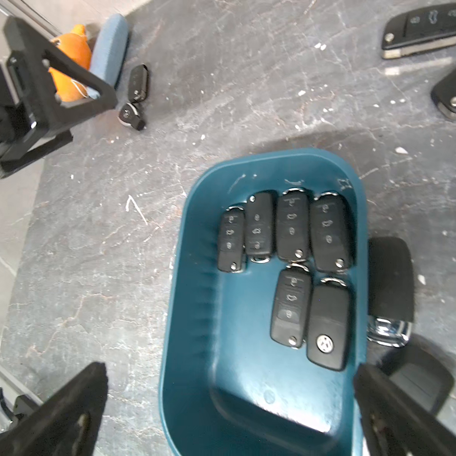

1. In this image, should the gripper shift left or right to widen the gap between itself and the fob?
left
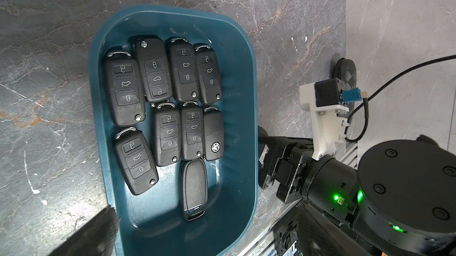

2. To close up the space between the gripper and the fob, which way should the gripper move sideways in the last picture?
left
